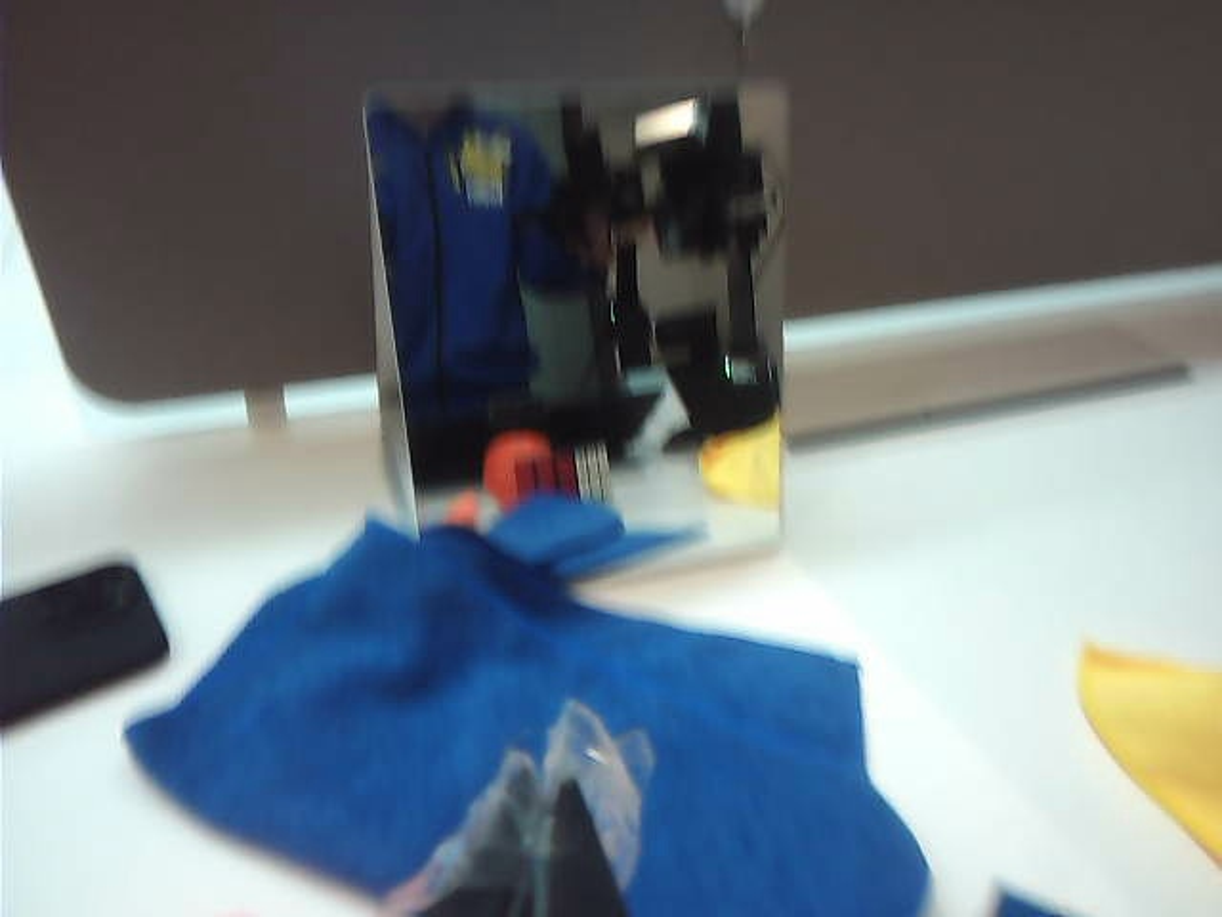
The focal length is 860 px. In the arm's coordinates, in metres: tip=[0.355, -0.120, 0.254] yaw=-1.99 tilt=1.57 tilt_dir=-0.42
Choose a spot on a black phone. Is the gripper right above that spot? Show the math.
Black phone: pixel (73, 635)
Spot straight below the gripper: below the picture
Error right in the picture ≈ -0.244 m
Error up in the picture ≈ 0.241 m
Picture right, in the arm's axes = (cos(yaw), sin(yaw)) = (cos(-1.99), sin(-1.99)) = (-0.407, -0.913)
Picture up, in the arm's axes = (-sin(yaw), cos(yaw)) = (0.913, -0.407)
Move = error right × picture right + error up × picture up = -0.244 × (-0.407, -0.913) + 0.241 × (0.913, -0.407) = (0.319, 0.125) m
Target = tip + move = (0.355, -0.120) + (0.319, 0.125) = (0.674, 0.005) m
Length of the move = √(0.319² + 0.125²) = 0.343 m
Lined up (within 0.02 m)? 0.343 ≥ 0.02, so no
